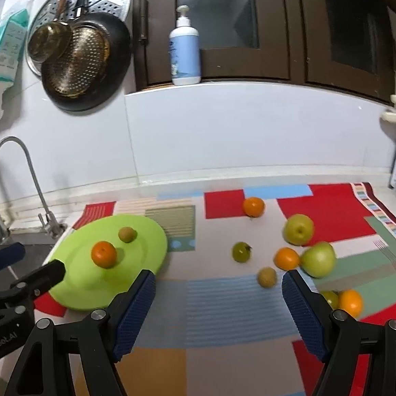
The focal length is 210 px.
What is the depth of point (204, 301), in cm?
24.7
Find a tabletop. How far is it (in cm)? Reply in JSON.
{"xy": [182, 355], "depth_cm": 18.4}
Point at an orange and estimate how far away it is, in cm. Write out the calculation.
Position in the image: (287, 258)
Edges: (283, 270), (291, 248)
Size in the image = sqrt((291 - 283)**2 + (270 - 248)**2) = 23 px
Actual size ~ 3.2 cm
Distance = focal length * actual size / size in the image = 210 * 3.2 / 23 = 29.2 cm
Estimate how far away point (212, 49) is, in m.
0.372
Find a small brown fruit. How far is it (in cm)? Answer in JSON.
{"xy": [267, 277], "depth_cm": 25.1}
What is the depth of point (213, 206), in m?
0.430
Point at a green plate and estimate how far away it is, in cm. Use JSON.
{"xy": [148, 243], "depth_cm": 32.9}
